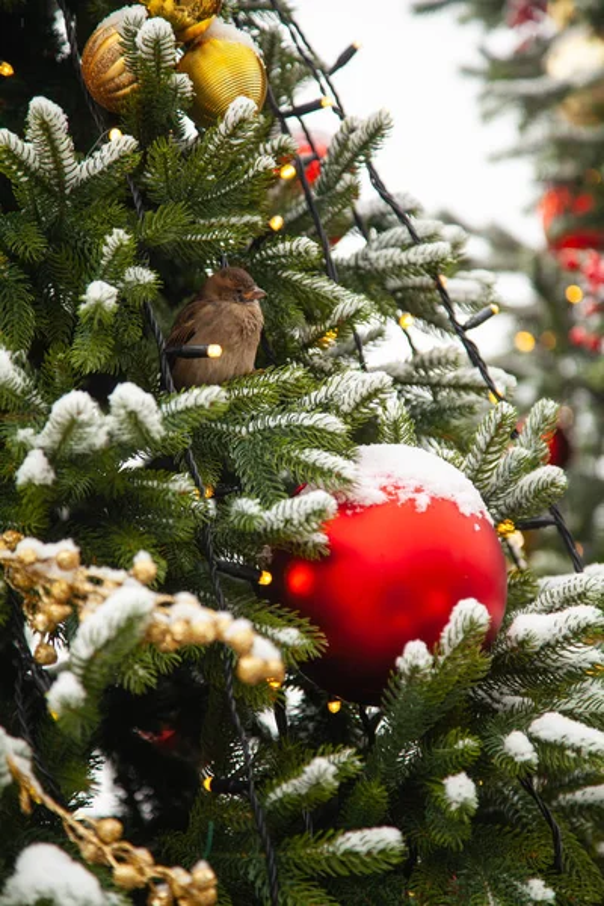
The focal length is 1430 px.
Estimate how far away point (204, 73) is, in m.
1.252
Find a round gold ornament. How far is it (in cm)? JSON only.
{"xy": [222, 71], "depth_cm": 125.1}
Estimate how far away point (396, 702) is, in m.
1.046
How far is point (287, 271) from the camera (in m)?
1.305
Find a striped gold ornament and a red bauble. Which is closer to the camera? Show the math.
Striped gold ornament: at (107, 64), depth ≈ 121.1 cm
Red bauble: at (394, 570), depth ≈ 106.9 cm
Depths: 106.9 < 121.1
Closer to the camera: red bauble
